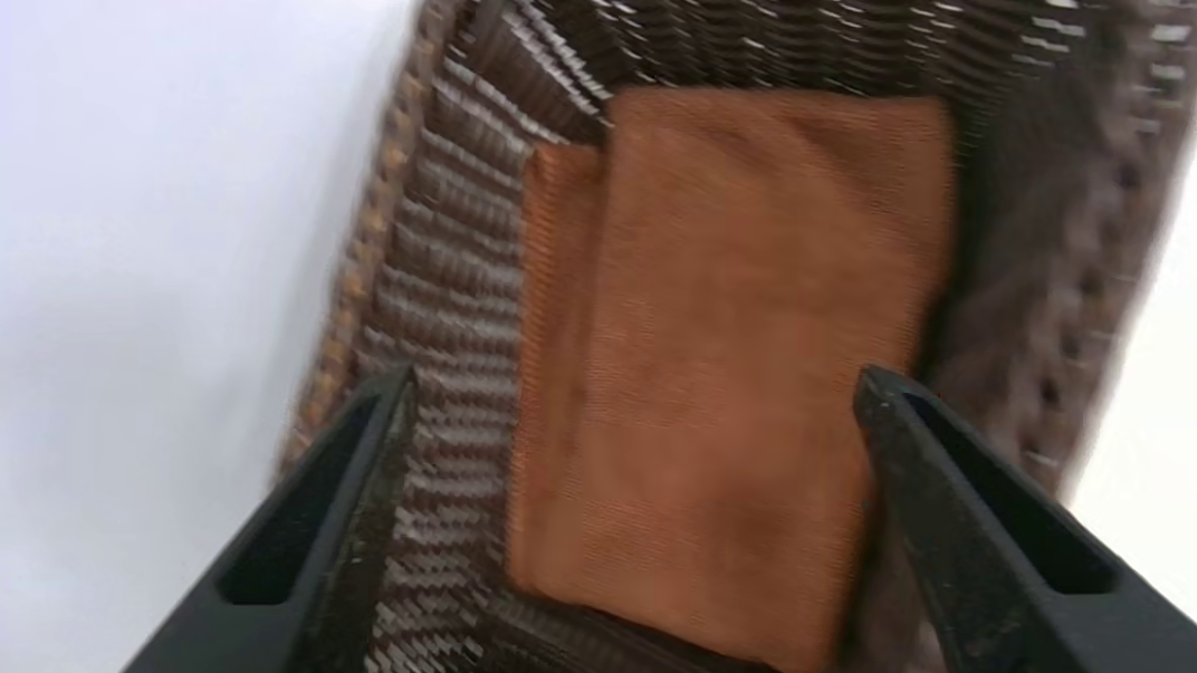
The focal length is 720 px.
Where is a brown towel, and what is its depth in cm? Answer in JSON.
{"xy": [739, 241], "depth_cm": 23.1}
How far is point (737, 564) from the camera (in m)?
0.237
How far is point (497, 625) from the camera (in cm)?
29.4
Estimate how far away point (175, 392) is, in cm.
32.3
